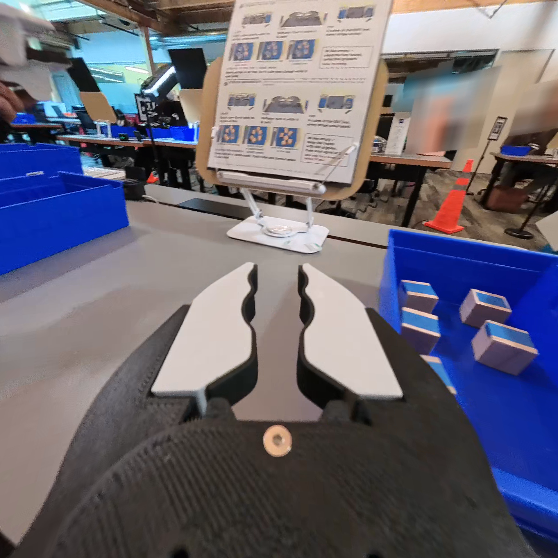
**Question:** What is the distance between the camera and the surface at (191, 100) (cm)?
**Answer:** Close to 187.4cm.

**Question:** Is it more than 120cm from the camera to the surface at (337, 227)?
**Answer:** No.

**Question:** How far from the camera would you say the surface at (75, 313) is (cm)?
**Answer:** Around 32.2cm.

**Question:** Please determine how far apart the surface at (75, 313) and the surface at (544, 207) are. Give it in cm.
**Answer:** Somewhere around 539.7cm.

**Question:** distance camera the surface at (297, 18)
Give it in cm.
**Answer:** The camera is 41.0cm from the surface at (297, 18).

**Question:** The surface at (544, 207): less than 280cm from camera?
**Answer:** No.

